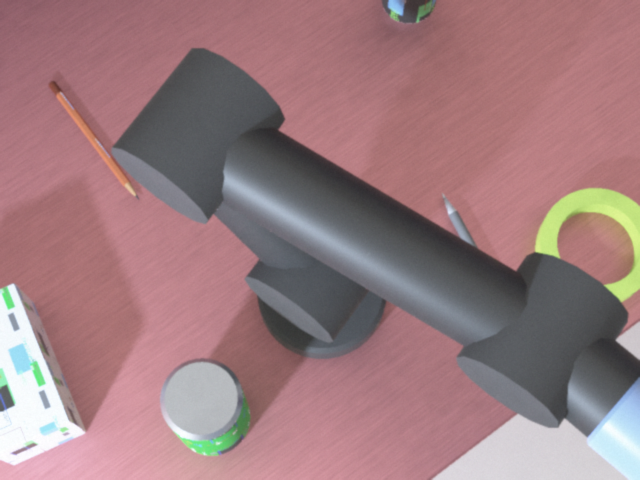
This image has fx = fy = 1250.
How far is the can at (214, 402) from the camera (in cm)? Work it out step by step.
Physical size ~ 6.4 cm
Edges: (169, 425), (241, 389)
Size in the image = sqrt((241 - 169)**2 + (425 - 389)**2) = 80 px
Depth = focal length * physical size / size in the image = 1250 * 6.4 / 80 = 100.0 cm
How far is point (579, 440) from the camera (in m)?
1.823
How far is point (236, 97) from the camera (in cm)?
88.6
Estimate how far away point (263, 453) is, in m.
1.098
